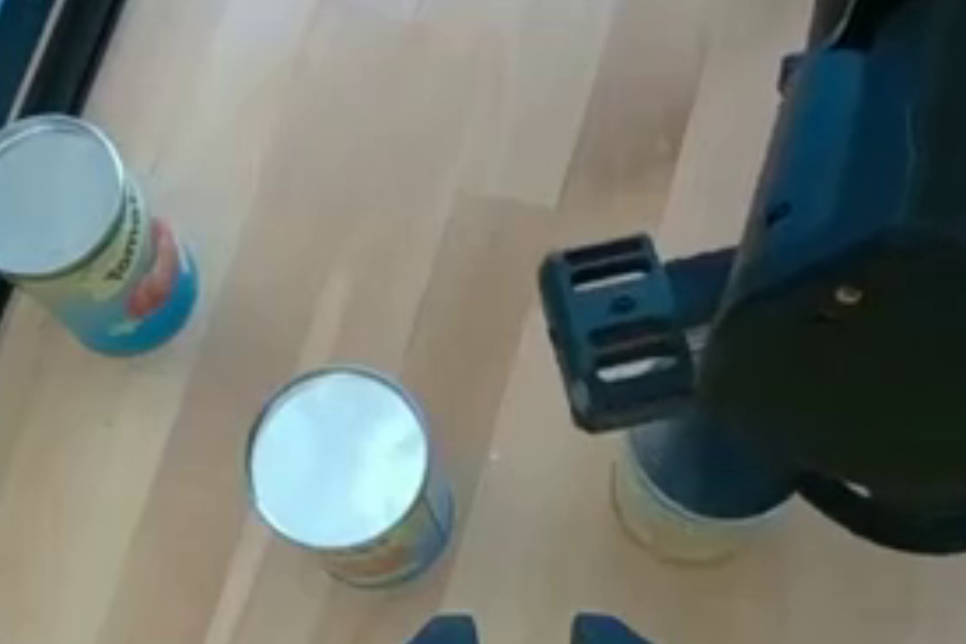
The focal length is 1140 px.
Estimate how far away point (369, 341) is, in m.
0.52
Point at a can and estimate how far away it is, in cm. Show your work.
Pixel: (64, 229)
Edge pixels: (26, 291), (135, 182)
Span in pixels = sqrt((135 - 26)^2 + (291 - 182)^2) = 154 px
True span ≈ 6.1 cm
Depth = focal length * true span / span in pixels = 1140 * 6.1 / 154 = 45.2 cm
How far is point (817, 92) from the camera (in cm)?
19.9
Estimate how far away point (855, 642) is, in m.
0.46
